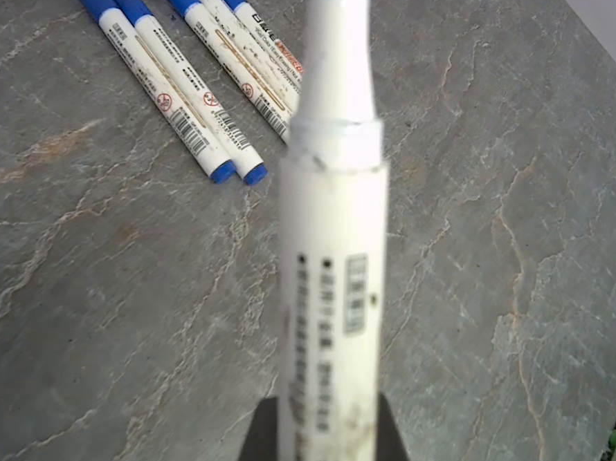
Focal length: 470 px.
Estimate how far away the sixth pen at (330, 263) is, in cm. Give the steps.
Real span ≈ 1.3 cm
Endpoints: (280, 263), (385, 263)
Span in the image = 385 − 280 = 105 px
Depth = focal length × real span / span in the image = 470 × 1.3 / 105 = 5.8 cm
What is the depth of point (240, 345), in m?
0.212
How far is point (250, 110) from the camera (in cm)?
27.0
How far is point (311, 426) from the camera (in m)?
0.059
